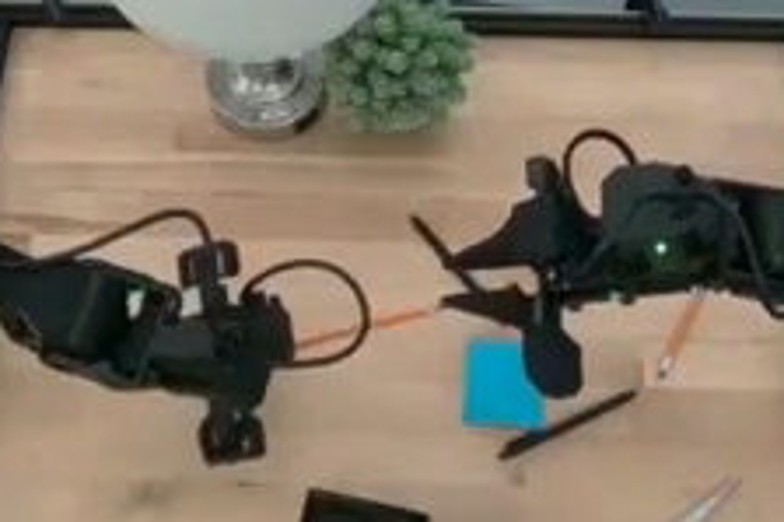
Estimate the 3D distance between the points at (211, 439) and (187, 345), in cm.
15.9
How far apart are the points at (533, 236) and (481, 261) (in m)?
0.111
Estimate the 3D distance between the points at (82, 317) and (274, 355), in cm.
16.4
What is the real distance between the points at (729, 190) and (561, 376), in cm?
18.1
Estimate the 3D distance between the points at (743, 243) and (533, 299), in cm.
15.8
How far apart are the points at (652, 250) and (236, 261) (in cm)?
35.2
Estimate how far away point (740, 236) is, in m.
0.797
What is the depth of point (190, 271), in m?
0.939
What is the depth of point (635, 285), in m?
0.821
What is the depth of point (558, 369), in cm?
80.3
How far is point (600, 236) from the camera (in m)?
0.832
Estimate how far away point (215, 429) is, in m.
0.909
